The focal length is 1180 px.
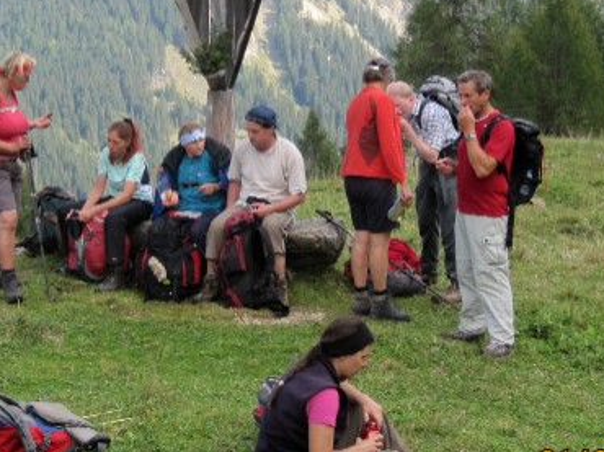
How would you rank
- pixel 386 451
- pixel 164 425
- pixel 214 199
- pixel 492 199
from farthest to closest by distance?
1. pixel 214 199
2. pixel 492 199
3. pixel 164 425
4. pixel 386 451

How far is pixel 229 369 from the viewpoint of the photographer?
393 inches

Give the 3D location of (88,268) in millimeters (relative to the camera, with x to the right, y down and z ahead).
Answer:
(-2191, 433, 12208)

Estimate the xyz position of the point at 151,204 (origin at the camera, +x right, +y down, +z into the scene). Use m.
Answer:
(-1.55, -0.22, 12.14)

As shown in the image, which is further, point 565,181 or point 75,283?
point 565,181

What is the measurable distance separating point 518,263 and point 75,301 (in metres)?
5.67

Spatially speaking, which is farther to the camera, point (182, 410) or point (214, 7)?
point (214, 7)

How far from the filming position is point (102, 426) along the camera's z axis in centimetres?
810

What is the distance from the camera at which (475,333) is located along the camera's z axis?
1065 centimetres

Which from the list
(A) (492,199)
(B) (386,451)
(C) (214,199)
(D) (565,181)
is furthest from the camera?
(D) (565,181)

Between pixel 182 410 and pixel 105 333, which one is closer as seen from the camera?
pixel 182 410

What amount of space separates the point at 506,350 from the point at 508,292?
19.4 inches

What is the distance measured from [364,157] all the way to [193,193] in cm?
201

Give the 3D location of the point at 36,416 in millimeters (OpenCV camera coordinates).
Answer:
(-1662, 1192, 7502)

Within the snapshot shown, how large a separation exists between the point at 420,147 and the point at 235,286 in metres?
2.26

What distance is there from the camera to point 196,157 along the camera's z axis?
11.9 metres

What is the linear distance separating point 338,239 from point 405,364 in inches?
97.7

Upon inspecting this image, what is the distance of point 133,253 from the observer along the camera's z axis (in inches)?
480

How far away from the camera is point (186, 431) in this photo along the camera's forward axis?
806 centimetres

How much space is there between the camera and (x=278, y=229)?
11422mm

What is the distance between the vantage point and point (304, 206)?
1776 cm

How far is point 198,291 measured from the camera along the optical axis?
463 inches

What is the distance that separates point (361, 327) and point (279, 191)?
4.84 m
